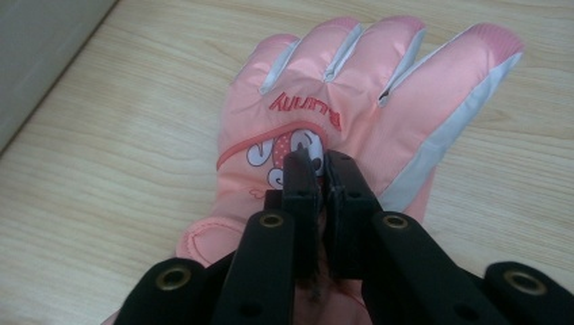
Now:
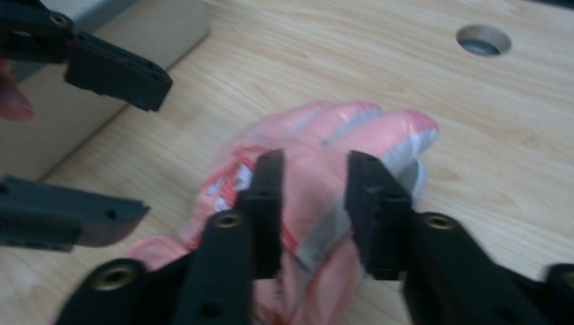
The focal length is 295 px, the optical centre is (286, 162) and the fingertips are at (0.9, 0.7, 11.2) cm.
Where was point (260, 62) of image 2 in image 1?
[205, 14]
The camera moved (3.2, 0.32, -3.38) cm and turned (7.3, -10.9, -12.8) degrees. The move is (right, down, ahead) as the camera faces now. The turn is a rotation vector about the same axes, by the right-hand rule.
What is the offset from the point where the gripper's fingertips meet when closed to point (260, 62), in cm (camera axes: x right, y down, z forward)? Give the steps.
In image 1: (205, 14)
Lens distortion: small
Corrected for the turn = (205, 14) rotated by (-7.3, 10.9, 12.8) degrees = (293, 54)
Parallax in x = 293 - 260 = 33 px
Pixels from centre = 293 - 286 = 7 px
Depth = (focal length * move right - pixels from centre * move ahead) / parallax = (295 * 3.2 - 7 * (-3.38)) / 33 = (944 - (-23.66)) / 33 = 967.66 / 33 = 29.3 cm
Right of the camera = (x - centre x) * depth / focal length = (260 - 286) * 29.3 / 295 = -2.6 cm
Down from the camera = (y - centre y) * depth / focal length = (62 - 162) * 29.3 / 295 = -9.9 cm
From the fingertips = (right, down, depth) - fingertips = (-2.6, -9.9, 29.3) - (0.9, 0.7, 11.2) = (-3.5, -10.6, 18.1) cm
Between the fingers? no
